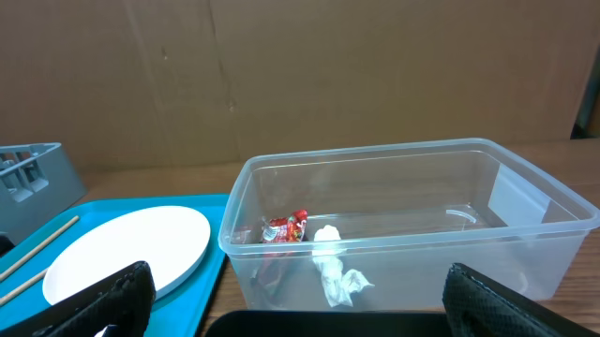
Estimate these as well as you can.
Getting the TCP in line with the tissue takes two inches right and six inches down.
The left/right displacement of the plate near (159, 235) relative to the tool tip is eight inches left.
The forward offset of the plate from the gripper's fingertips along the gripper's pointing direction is eleven inches.
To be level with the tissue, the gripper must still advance five inches.
